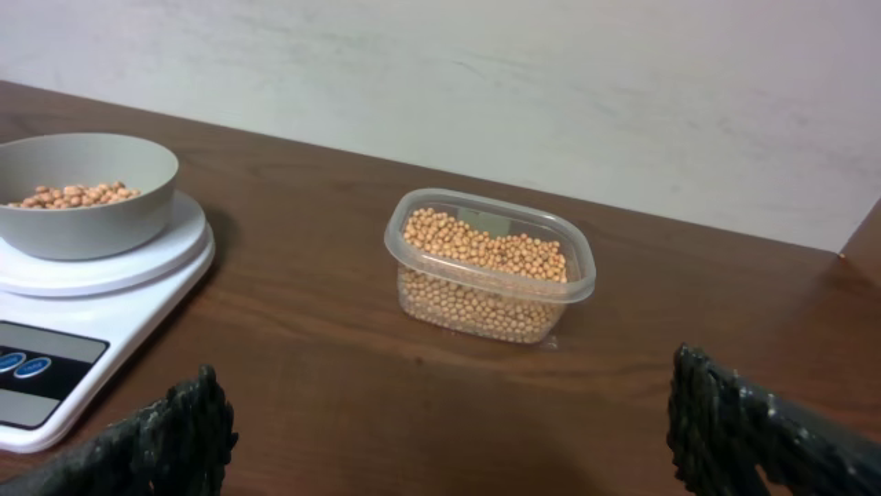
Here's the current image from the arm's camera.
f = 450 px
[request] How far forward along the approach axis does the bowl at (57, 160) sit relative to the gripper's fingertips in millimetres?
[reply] 255
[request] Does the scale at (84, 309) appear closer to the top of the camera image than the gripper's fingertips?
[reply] yes
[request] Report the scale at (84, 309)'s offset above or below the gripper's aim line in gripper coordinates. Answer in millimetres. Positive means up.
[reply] -81
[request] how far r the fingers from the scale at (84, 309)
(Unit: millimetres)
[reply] 289
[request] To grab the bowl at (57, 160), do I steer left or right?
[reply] left
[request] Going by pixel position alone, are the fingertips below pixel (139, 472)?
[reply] no
